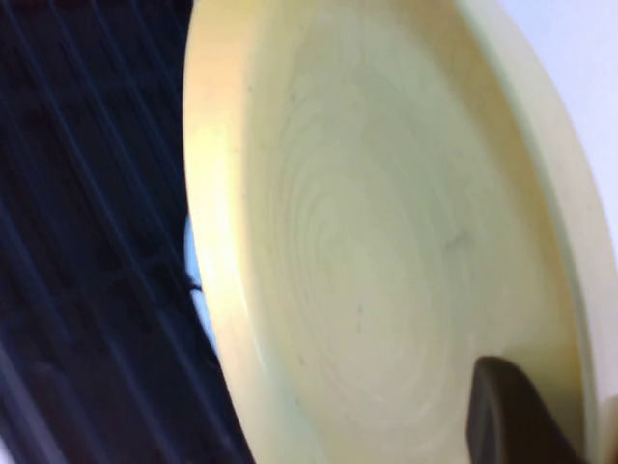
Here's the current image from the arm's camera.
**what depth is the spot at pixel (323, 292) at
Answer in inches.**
About 9 in

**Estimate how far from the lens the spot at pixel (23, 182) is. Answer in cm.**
About 39 cm

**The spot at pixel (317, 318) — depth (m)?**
About 0.23 m

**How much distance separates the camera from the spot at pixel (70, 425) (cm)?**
About 37 cm

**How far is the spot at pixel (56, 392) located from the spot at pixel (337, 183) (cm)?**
About 27 cm

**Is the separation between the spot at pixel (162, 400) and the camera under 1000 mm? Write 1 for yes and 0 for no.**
1

